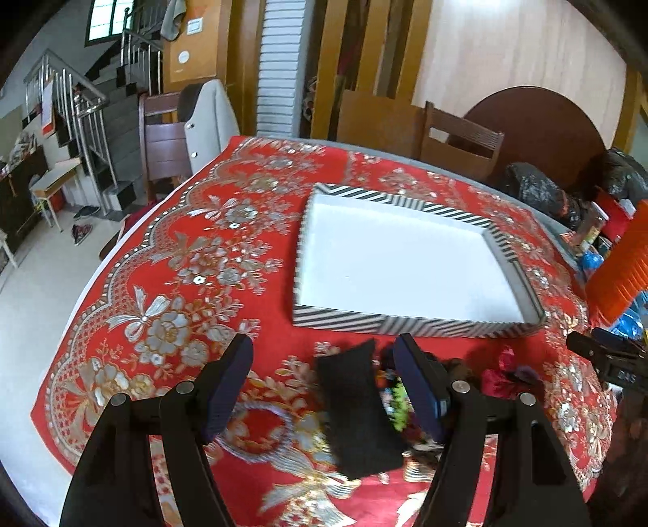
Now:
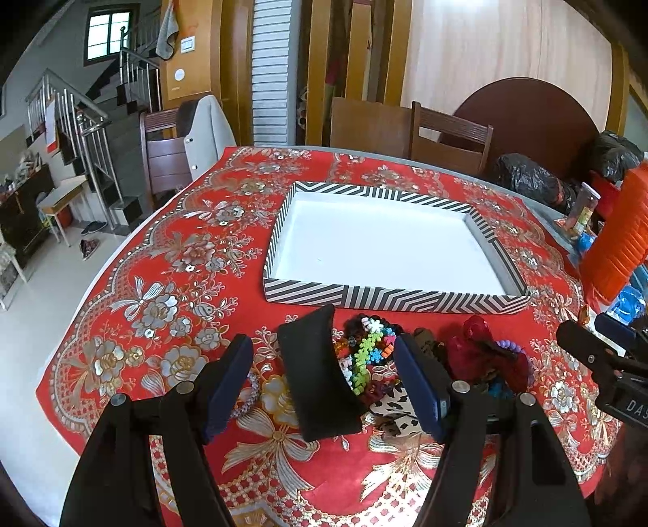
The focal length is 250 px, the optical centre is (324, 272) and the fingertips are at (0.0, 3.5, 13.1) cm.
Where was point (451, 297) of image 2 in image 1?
[482, 326]
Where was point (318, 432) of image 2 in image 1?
[354, 465]
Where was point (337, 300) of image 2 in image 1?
[375, 327]
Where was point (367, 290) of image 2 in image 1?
[406, 320]
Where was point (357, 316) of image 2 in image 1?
[392, 343]
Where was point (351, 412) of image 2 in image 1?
[388, 444]
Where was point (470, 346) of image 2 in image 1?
[500, 377]
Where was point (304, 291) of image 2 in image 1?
[341, 319]
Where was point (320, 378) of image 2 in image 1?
[357, 412]
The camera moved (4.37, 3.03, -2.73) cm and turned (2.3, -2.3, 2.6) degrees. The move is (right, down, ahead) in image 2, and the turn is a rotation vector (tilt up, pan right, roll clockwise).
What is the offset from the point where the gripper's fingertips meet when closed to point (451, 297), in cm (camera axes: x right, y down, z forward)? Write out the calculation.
Match in image 1: (482, 326)
Lens distortion: too large to triangulate
Depth ≈ 23.7 cm
Right of the camera ≈ 13.3 cm
Down from the camera ≈ 2.6 cm
From the fingertips = (right, down, depth) − fingertips = (13.3, 2.6, 23.7) − (0.0, 3.5, 13.1) = (13.3, -0.9, 10.6) cm
Between the fingers? no
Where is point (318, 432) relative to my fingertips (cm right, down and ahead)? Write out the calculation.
Match in image 1: (354, 465)
Lens distortion: too large to triangulate
Depth ≈ 15.4 cm
Right of the camera ≈ -0.4 cm
Down from the camera ≈ 11.6 cm
From the fingertips = (right, down, depth) − fingertips = (-0.4, 11.6, 15.4) − (0.0, 3.5, 13.1) = (-0.4, 8.1, 2.3) cm
Between the fingers? no
